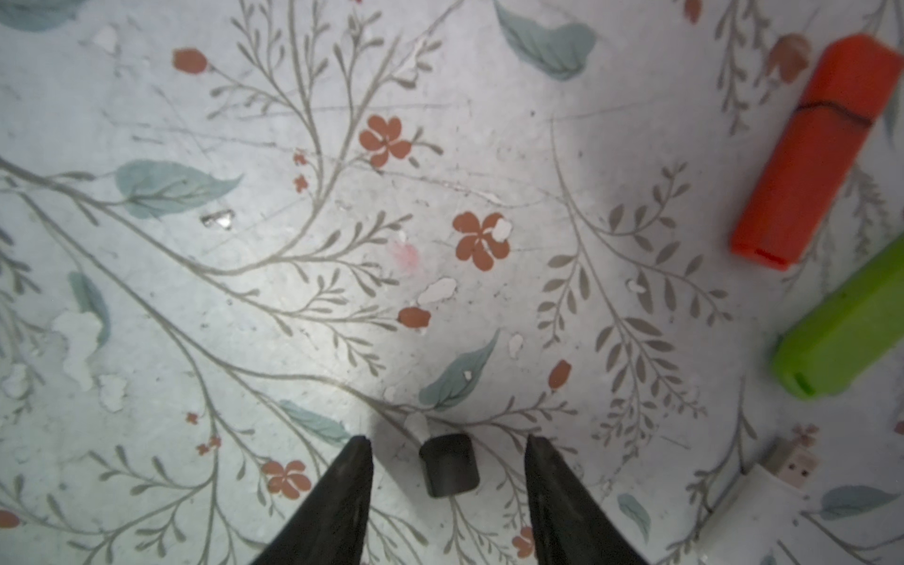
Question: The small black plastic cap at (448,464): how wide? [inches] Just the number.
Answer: 0.6

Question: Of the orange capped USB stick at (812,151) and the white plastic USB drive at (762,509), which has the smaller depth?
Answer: orange capped USB stick

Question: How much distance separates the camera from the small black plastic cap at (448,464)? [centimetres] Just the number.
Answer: 9.8

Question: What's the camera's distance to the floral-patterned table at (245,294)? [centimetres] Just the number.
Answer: 9.1

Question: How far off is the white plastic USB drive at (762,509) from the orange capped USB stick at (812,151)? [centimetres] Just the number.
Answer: 10.7

